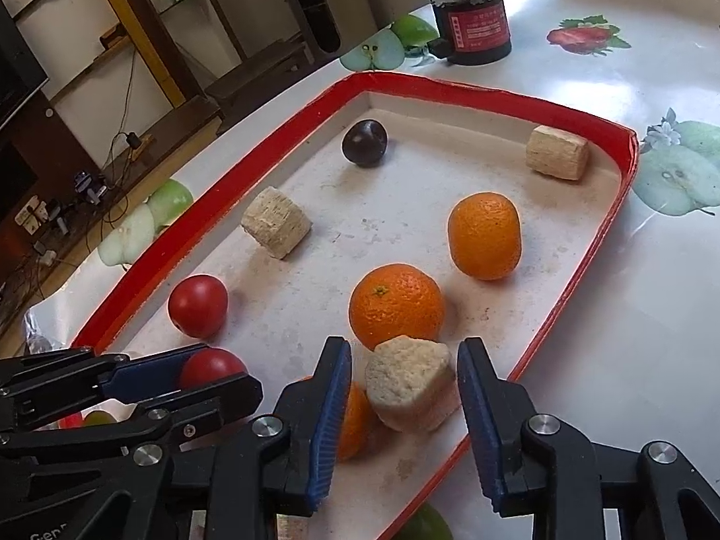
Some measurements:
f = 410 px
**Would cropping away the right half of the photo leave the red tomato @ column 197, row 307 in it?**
yes

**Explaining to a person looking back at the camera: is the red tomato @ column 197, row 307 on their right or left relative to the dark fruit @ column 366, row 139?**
right

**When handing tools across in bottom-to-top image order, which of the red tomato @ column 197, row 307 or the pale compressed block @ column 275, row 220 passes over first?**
the red tomato

